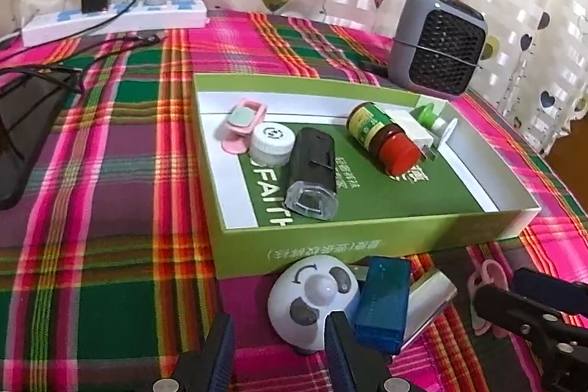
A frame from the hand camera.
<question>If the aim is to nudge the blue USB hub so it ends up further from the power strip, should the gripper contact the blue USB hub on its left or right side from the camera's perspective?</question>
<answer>left</answer>
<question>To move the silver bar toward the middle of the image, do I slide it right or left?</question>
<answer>left</answer>
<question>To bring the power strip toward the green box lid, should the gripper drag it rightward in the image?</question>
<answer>yes</answer>
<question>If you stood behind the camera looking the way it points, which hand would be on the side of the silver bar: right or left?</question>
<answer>right</answer>
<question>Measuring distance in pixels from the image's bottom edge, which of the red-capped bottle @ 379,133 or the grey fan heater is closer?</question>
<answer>the red-capped bottle</answer>
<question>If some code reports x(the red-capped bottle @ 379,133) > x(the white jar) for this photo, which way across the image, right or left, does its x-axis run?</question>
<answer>right</answer>
